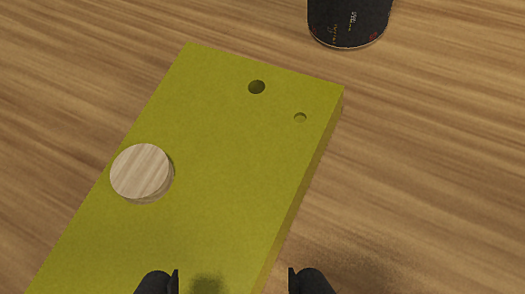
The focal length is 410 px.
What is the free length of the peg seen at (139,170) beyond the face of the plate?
1 cm.
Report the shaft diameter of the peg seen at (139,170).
3 cm.
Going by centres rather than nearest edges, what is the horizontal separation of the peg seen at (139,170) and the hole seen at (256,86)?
8 cm.
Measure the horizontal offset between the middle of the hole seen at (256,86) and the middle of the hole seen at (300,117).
3 cm.
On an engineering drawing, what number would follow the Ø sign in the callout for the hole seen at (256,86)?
1 cm.
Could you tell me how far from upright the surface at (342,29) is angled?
0 degrees.
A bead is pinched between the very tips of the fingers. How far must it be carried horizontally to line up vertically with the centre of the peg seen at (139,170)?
9 cm.
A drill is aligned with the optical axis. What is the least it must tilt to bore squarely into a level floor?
29 degrees.
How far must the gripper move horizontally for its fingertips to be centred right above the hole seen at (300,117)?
10 cm.
